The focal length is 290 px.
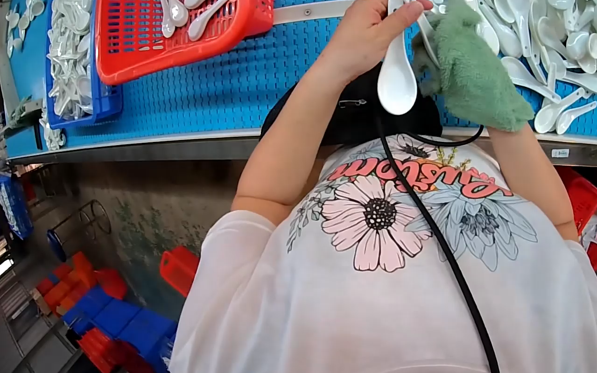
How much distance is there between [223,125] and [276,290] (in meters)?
0.432

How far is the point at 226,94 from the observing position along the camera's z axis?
0.536 metres

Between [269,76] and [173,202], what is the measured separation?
1.741m

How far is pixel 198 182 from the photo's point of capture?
6.276ft

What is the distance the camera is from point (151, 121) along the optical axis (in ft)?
2.069

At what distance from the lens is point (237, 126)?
554 millimetres

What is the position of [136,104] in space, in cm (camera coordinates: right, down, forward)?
(-42.7, -19.9, 63.1)

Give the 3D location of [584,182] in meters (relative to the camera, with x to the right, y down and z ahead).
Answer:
(1.062, 0.000, 0.679)

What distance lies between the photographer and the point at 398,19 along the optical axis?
0.221m

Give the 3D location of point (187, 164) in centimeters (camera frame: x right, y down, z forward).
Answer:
(-76.8, -14.3, 186.5)

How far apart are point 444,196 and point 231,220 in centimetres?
21.5

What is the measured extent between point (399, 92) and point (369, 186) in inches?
4.38

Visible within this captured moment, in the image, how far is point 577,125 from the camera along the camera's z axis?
32.7 cm

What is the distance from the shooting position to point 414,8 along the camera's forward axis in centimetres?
21.4

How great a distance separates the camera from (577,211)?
62.8 centimetres

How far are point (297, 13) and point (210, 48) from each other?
0.195 metres

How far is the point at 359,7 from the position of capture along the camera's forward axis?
0.752ft

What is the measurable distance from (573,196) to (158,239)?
2.541m
